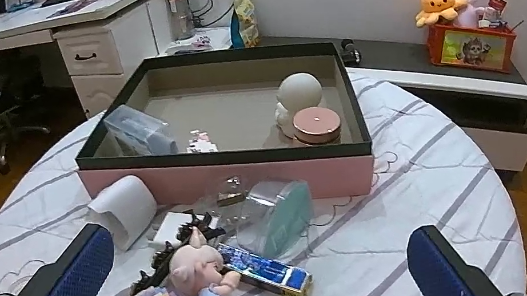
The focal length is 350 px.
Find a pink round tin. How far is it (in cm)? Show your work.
Location: (315, 126)
Edge pixels: (293, 126), (340, 126)
Apparent size = 340 − 293 = 47 px
Physical size ≈ 4.3 cm
Depth = focal length × physical size / apparent size = 350 × 4.3 / 47 = 32.0 cm
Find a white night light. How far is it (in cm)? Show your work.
Location: (300, 92)
Edge pixels: (276, 124), (313, 76)
Apparent size = √((313 − 276)² + (124 − 76)²) = 61 px
Physical size ≈ 6.6 cm
Depth = focal length × physical size / apparent size = 350 × 6.6 / 61 = 37.9 cm
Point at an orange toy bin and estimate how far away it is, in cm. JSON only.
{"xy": [473, 46], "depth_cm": 108.1}
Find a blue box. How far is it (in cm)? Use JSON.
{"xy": [264, 271], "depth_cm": 24.6}
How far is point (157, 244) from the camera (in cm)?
27.2
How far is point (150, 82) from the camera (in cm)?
51.0
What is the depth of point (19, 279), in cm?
25.5
